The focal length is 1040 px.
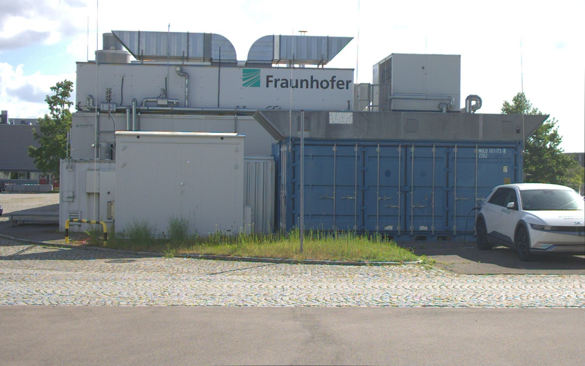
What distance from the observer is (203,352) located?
931cm

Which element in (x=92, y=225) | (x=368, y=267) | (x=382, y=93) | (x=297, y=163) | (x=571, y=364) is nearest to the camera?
(x=571, y=364)

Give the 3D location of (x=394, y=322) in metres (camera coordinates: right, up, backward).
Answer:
(1.18, -1.61, -11.82)

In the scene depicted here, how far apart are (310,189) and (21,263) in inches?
310

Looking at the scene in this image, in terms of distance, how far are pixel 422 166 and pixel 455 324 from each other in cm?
1480

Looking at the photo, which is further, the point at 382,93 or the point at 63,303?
the point at 382,93

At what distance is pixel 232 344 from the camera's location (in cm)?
974

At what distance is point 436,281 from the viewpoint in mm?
17795

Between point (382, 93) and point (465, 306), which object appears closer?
point (465, 306)

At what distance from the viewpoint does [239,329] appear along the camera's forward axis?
10.8 metres

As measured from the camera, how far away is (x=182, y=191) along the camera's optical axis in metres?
25.2

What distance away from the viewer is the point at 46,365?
27.9 ft

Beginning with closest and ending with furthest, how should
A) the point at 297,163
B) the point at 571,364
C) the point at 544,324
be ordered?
the point at 571,364, the point at 544,324, the point at 297,163

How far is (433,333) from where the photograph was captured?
10.9 meters

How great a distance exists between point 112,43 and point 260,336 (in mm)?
27207

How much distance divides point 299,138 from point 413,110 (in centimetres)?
733

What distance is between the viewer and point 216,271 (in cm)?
1968

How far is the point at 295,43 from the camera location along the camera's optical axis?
32.6m

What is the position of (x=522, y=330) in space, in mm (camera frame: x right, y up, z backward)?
(2518, -1636, -11355)

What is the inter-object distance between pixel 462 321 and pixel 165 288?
5155mm

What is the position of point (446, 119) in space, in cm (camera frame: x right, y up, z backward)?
(394, 152, -2643)

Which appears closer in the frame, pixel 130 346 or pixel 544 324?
pixel 130 346

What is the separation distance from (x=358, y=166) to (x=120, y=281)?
425 inches
